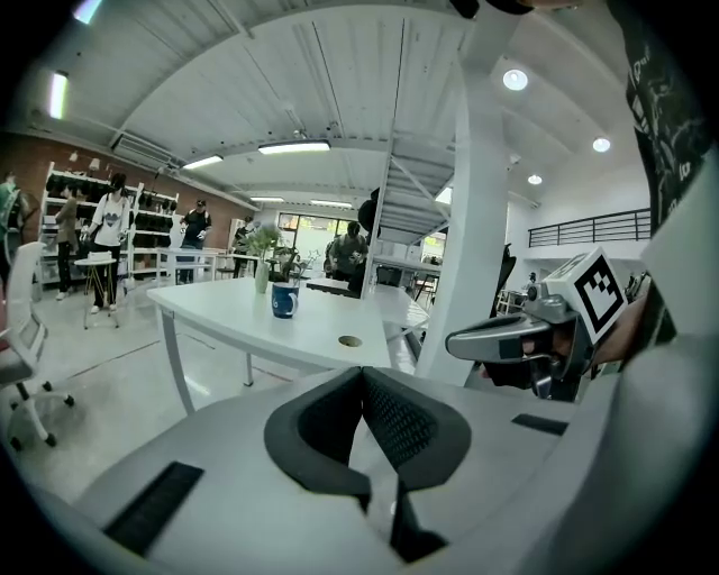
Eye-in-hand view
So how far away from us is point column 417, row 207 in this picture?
I'd estimate 128 cm.
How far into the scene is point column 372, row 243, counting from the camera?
The depth is 107 cm.
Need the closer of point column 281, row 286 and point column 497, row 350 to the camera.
I'd say point column 497, row 350.
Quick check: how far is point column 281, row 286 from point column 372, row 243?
They're about 73 cm apart.
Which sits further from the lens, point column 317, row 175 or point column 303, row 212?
Point column 303, row 212 lies farther out.
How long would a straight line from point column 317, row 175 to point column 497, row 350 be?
roughly 507 cm
